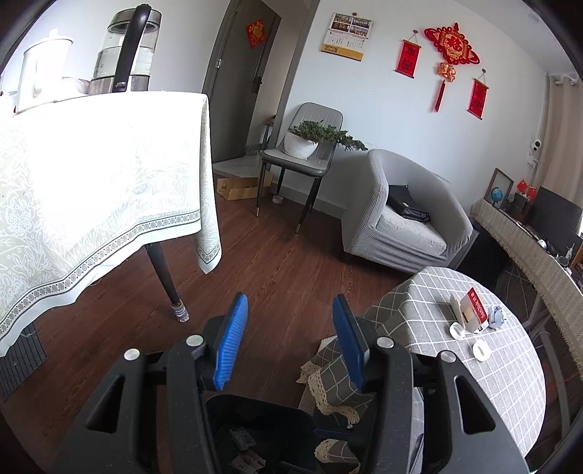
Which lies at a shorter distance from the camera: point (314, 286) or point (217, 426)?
point (217, 426)
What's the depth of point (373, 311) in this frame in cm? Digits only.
43.0
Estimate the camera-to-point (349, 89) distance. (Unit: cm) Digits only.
132.8
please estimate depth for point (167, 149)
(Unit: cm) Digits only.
32.3
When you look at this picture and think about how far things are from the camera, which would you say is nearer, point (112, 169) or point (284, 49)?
point (112, 169)
